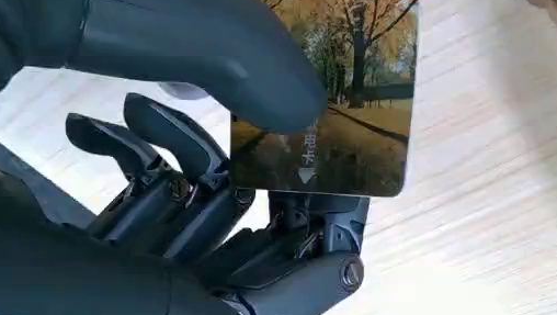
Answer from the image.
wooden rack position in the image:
not found
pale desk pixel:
(512, 228)
